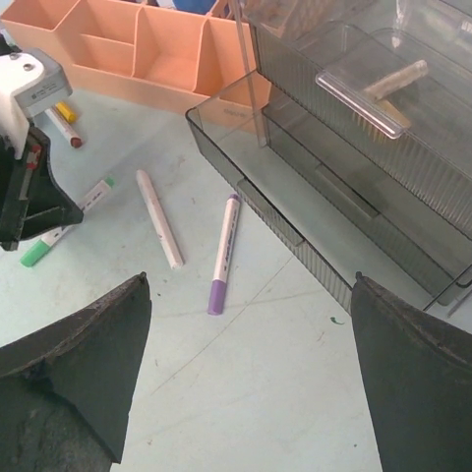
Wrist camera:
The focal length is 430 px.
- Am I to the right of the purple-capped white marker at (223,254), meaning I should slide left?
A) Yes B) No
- A) Yes
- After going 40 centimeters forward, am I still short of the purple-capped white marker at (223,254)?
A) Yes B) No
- B) No
